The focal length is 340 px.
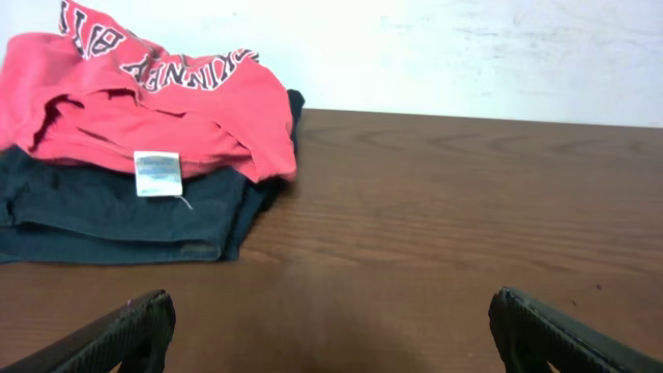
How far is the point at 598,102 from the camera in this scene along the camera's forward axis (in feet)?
1.936

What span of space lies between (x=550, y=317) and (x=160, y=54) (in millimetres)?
445

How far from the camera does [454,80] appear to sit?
1.853ft

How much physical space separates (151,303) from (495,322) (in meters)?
0.093

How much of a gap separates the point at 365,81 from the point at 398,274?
366 mm

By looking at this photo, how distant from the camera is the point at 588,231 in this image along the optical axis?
1.203 feet

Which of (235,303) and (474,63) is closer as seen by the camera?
(235,303)

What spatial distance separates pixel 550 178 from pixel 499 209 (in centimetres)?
12.4

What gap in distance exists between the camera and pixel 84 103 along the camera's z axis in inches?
10.82

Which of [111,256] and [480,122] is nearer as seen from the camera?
[111,256]

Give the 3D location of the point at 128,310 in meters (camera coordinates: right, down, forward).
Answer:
(-0.047, 0.028, 0.077)

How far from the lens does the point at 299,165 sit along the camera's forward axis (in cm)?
43.9

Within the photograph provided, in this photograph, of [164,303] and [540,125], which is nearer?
[164,303]

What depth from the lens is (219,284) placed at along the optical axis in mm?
281

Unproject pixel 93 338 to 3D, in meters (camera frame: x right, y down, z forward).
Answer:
(-0.047, 0.030, 0.065)

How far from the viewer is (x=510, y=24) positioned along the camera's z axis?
1.693 feet

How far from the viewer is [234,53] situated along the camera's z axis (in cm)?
37.2

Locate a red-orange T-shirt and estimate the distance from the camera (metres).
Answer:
(156,98), 0.322 metres

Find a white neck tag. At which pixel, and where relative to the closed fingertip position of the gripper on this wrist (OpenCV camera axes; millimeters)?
(159,172), offset (-137, -45, 169)
